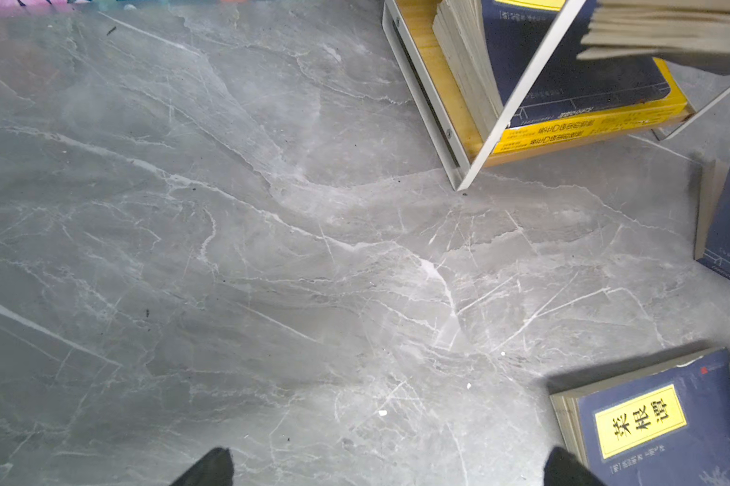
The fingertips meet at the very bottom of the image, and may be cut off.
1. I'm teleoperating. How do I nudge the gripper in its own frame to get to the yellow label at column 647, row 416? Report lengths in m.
The fingertips will meet the yellow label at column 647, row 416 after a gripper-frame move of 0.207 metres right, 0.113 metres down and 0.117 metres forward.
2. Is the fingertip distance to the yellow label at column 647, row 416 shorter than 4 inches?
nope
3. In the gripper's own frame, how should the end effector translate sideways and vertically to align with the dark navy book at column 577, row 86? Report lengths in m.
The gripper should go 0.159 metres right and 0.107 metres up.
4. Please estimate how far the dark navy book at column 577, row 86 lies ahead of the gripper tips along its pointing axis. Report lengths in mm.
Approx. 241 millimetres.
